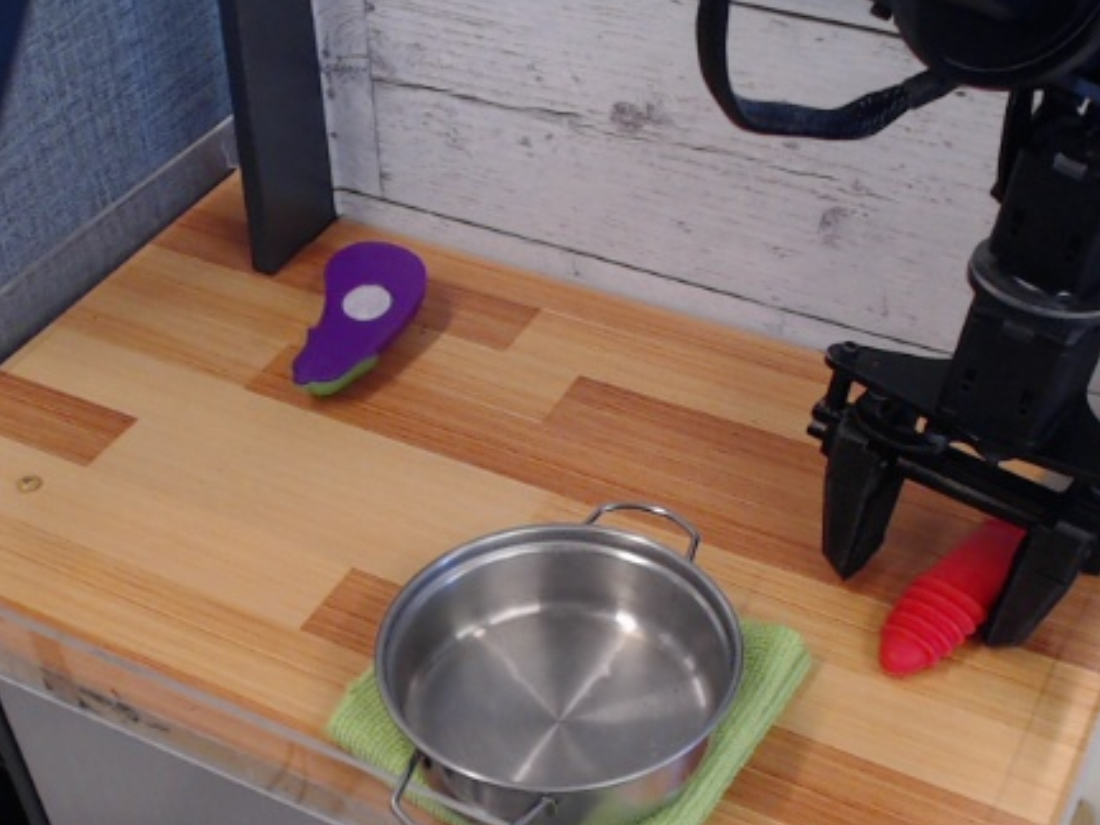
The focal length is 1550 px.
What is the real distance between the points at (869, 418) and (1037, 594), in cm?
6.9
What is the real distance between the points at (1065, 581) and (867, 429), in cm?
7.0
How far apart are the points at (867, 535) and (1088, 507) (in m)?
0.07
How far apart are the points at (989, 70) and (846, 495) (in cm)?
17.6
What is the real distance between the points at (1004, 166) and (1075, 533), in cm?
10.0
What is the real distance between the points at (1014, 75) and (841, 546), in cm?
19.5
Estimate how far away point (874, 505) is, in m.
0.47
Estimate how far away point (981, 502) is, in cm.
44.3
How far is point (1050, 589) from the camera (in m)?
0.43
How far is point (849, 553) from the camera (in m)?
0.47
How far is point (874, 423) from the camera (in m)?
0.45
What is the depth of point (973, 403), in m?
0.42
